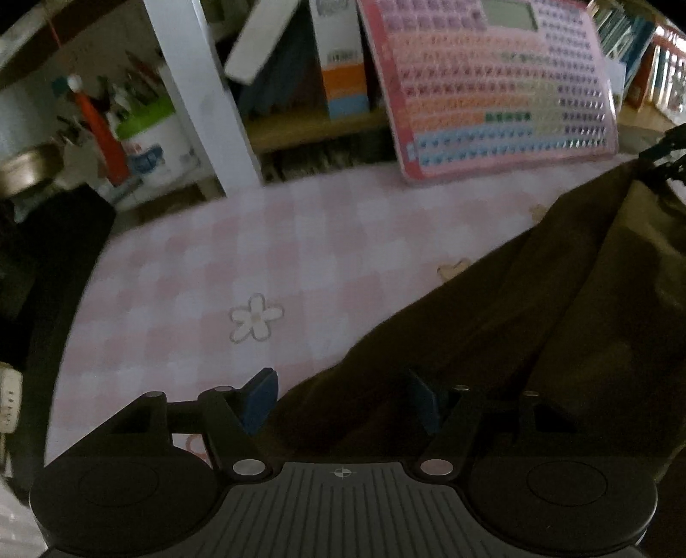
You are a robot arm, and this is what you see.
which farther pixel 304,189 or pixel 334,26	pixel 304,189
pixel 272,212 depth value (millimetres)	275
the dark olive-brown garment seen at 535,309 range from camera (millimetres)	165
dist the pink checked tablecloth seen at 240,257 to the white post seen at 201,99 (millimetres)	145
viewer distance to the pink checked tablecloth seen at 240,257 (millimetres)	247
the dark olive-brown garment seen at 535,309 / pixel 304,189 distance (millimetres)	225
